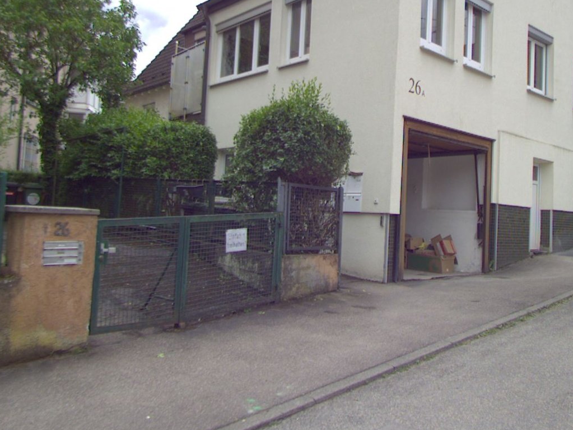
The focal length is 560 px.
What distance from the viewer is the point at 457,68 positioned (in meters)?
9.90

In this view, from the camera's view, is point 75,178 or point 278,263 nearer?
point 278,263

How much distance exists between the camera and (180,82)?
14494 mm

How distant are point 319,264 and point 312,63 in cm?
443

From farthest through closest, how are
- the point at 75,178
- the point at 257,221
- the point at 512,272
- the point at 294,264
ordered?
the point at 75,178 → the point at 512,272 → the point at 294,264 → the point at 257,221

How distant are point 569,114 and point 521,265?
14.4 ft

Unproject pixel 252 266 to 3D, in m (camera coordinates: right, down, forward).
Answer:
(-0.45, 0.66, 7.55)

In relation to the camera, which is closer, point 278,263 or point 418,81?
point 278,263

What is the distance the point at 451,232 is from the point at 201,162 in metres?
5.24

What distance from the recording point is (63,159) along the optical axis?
41.9ft

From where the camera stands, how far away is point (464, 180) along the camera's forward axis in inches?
455

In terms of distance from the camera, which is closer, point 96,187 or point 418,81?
point 418,81

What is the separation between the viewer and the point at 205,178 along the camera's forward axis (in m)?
8.79

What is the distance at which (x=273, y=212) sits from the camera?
6.86 meters

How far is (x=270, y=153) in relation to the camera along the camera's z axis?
24.6 feet

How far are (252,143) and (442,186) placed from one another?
5.64m

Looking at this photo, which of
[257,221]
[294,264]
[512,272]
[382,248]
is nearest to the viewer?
[257,221]

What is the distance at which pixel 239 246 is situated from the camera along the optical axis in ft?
25.9

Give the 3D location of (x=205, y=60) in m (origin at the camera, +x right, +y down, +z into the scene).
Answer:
(-1.92, -3.54, 13.15)

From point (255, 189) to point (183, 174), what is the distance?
2.87 meters

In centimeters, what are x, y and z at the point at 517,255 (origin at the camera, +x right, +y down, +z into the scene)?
(475, 80, 1130)

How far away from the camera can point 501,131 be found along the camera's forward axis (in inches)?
430

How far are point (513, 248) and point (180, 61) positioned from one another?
9.20 m
